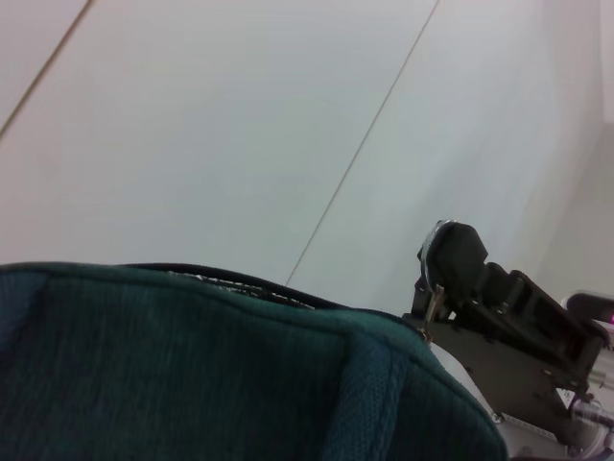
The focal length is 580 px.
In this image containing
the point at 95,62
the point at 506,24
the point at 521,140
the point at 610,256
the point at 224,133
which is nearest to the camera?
the point at 95,62

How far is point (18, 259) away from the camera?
41.7 centimetres

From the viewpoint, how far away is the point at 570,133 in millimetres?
1303

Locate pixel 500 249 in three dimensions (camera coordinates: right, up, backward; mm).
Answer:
(407, -33, -1201)

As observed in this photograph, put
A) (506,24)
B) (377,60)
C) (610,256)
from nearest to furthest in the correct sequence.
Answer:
1. (377,60)
2. (506,24)
3. (610,256)

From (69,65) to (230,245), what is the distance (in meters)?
0.235

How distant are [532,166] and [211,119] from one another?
0.868 metres

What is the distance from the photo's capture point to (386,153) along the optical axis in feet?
2.433

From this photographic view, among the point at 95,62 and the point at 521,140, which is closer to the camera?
the point at 95,62

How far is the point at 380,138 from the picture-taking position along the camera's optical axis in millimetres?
720

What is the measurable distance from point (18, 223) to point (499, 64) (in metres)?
0.740

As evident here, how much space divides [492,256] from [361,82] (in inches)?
25.56

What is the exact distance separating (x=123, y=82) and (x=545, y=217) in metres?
1.166

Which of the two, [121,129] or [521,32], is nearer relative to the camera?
[121,129]

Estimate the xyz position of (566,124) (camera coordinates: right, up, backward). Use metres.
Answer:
(0.564, 0.231, -1.255)

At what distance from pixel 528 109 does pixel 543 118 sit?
101 millimetres

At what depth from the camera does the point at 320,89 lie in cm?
60.4

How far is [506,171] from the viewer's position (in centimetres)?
107.8

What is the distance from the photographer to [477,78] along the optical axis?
33.84 inches

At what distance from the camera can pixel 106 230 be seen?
0.464 meters

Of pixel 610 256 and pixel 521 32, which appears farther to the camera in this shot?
pixel 610 256

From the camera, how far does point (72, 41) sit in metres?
0.398

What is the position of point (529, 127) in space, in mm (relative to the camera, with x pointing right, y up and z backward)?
(422, 196, -1090)
